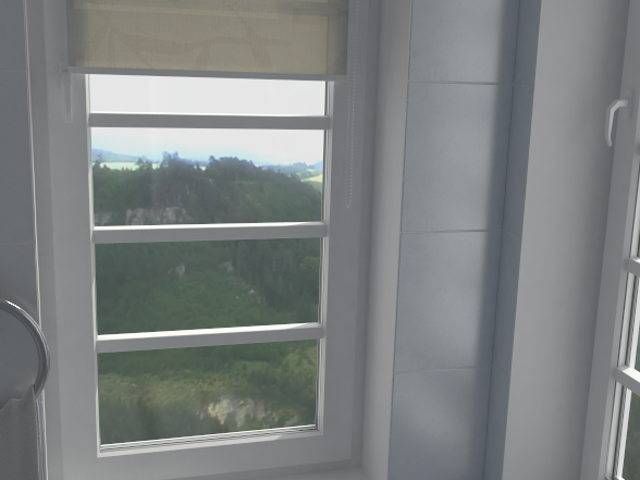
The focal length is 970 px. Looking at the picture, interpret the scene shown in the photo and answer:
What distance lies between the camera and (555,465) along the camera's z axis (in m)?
2.28

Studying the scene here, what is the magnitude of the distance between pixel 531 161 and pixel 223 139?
0.69 meters

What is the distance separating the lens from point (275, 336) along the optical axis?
7.68ft

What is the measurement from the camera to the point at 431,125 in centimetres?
211

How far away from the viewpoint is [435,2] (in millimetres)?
2050

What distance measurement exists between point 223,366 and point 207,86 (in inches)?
25.9

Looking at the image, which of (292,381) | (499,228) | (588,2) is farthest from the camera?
(292,381)

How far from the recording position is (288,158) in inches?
88.8

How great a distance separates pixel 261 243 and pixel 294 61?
43cm

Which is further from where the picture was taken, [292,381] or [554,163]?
[292,381]

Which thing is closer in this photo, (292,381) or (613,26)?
(613,26)

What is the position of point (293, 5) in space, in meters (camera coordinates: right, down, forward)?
(-0.06, -0.51, 2.15)

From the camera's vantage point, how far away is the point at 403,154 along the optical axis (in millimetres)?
2109

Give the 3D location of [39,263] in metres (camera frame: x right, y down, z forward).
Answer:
(-0.61, 0.05, 2.17)

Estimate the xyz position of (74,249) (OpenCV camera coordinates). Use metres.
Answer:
(-0.53, 0.02, 2.16)

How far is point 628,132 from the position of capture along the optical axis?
6.68ft

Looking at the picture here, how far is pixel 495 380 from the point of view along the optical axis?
2.27m

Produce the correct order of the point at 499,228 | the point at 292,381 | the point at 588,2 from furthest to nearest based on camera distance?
the point at 292,381, the point at 499,228, the point at 588,2

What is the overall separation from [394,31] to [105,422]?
1116 millimetres

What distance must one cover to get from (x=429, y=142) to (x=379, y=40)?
0.29m

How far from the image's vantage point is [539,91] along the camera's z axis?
2.05 metres

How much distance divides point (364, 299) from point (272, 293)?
23cm

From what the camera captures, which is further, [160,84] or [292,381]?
[292,381]
